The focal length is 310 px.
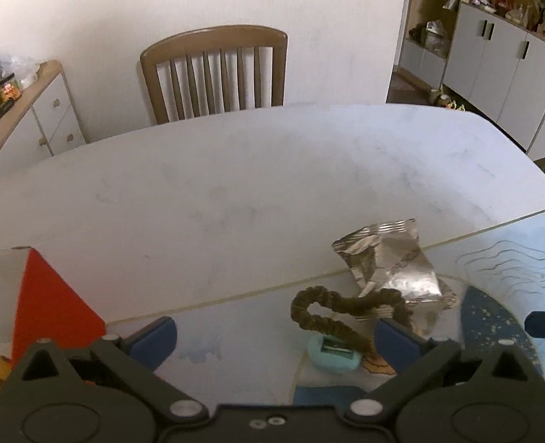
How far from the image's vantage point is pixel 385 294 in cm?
19.7

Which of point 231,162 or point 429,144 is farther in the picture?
point 429,144

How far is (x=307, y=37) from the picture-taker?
3.177 feet

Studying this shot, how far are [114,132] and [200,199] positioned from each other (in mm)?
911

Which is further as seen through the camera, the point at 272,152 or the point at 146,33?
the point at 146,33

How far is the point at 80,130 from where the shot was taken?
0.918m

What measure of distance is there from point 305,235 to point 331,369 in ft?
0.429

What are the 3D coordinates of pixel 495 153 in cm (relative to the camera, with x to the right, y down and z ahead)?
(37.5, -12.6, 41.3)

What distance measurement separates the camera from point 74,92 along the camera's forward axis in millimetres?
841

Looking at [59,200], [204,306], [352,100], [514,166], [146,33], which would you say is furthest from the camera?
[352,100]

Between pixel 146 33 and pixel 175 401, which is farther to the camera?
pixel 146 33

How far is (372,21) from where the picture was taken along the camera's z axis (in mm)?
957

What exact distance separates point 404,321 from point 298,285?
0.097 metres

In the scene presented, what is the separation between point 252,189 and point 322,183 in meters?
0.079

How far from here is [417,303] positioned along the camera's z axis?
0.215 metres

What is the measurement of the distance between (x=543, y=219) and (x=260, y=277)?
1.349ft

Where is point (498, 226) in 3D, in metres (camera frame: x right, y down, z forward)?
(0.278, -0.002, 0.304)

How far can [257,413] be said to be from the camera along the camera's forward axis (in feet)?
0.183

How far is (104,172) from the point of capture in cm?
36.4

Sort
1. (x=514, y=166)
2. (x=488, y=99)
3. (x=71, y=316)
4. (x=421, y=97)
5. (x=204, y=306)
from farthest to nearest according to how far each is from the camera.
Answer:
(x=421, y=97) > (x=488, y=99) > (x=514, y=166) > (x=204, y=306) > (x=71, y=316)

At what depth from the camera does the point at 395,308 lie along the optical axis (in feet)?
0.626

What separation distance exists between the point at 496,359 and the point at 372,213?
0.251 meters

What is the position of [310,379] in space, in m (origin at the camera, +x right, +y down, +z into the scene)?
(0.027, 0.113, 0.200)
